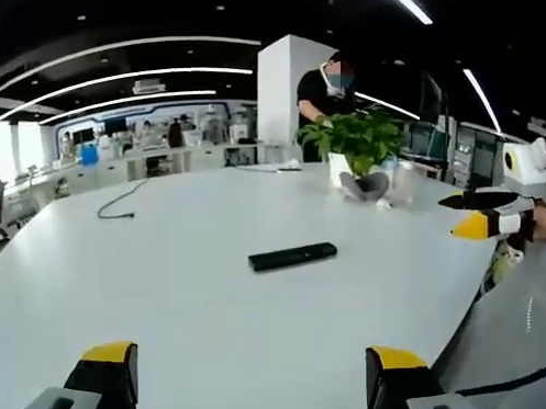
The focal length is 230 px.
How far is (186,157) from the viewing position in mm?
2688

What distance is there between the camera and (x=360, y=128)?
70.3 centimetres

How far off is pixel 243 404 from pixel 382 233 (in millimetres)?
447

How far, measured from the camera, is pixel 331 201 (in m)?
0.675

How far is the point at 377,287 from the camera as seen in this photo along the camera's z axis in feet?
0.986

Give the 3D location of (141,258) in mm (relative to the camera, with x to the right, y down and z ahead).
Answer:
(-232, 90, 355)

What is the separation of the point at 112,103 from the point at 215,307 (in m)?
5.365

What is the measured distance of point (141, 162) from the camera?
271.3cm

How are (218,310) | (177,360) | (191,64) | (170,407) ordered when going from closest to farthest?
(170,407), (177,360), (218,310), (191,64)

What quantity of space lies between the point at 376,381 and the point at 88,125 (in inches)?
218.31

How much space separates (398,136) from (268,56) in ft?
10.055

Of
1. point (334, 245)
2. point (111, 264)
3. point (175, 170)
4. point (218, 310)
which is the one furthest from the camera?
point (175, 170)

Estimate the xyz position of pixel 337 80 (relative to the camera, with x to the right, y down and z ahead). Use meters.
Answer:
(0.471, -0.897, 1.456)

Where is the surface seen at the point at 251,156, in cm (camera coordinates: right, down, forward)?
(-31.4, -71.2, 336.2)

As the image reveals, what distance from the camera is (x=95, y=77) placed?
2.762m

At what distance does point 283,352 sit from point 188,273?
193 mm

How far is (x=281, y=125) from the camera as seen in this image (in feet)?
9.729

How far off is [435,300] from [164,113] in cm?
526.9

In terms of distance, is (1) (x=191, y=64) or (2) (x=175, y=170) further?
(1) (x=191, y=64)

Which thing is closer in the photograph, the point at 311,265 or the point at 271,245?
the point at 311,265

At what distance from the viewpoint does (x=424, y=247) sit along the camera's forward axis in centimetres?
41.8

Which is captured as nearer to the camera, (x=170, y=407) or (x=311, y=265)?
(x=170, y=407)

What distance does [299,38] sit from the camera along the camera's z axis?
2.562m
